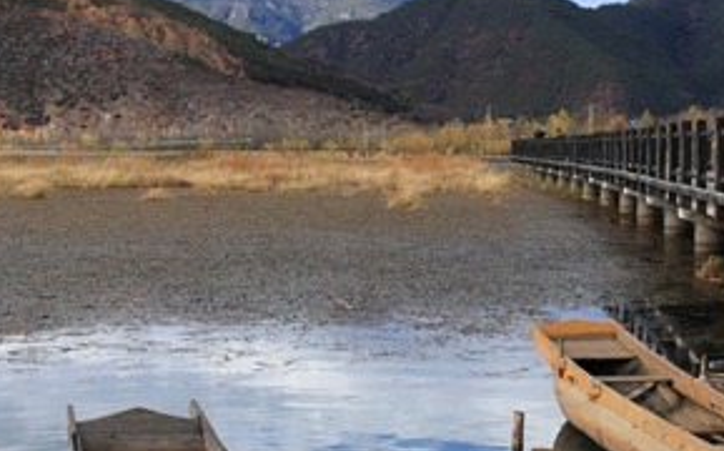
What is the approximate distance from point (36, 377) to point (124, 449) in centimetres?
576

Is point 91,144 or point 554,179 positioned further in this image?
point 91,144

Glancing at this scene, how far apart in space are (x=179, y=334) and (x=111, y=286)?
179 inches

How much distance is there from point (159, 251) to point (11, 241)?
371 centimetres

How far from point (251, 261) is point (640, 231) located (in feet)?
31.9

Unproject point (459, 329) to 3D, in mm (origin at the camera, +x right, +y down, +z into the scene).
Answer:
(1285, 1366, 17787)

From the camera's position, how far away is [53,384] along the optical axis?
1442 cm

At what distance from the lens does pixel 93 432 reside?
9.48 meters

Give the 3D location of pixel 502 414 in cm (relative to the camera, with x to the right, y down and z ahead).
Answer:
(136, 183, 1313)

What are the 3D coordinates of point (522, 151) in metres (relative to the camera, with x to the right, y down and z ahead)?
(7.31, -3.37, 61.50)

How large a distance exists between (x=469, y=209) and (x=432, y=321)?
58.4ft

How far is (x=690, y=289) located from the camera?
21.3 meters

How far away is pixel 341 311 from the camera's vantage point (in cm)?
1926

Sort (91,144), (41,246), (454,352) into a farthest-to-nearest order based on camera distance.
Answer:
(91,144) > (41,246) > (454,352)

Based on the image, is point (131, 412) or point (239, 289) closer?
point (131, 412)

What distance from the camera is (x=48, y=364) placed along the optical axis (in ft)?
50.9

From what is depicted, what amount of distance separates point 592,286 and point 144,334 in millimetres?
7653

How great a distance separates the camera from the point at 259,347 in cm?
1663

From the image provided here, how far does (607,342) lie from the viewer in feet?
42.3

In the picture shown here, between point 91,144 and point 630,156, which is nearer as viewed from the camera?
point 630,156

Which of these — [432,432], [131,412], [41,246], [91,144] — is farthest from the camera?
[91,144]

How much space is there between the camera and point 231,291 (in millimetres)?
21163

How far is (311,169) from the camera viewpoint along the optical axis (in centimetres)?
4870
